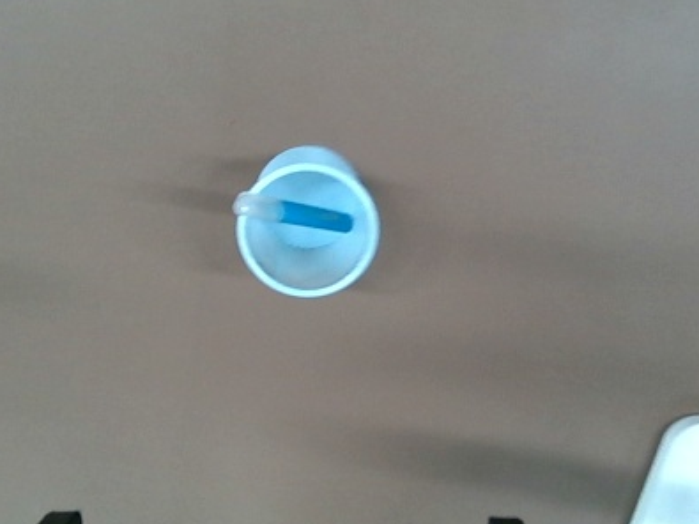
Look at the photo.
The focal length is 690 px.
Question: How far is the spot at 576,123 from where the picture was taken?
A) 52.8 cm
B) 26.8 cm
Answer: A)

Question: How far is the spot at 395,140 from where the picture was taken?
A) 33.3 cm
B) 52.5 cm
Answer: B)

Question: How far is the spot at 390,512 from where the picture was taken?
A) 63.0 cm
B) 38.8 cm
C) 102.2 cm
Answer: A)

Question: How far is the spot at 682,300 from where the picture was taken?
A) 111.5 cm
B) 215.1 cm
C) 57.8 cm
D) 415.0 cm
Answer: C)

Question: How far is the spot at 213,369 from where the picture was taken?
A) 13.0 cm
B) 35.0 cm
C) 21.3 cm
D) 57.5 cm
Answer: D)

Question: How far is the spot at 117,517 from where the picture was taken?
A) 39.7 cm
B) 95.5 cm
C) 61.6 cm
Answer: C)

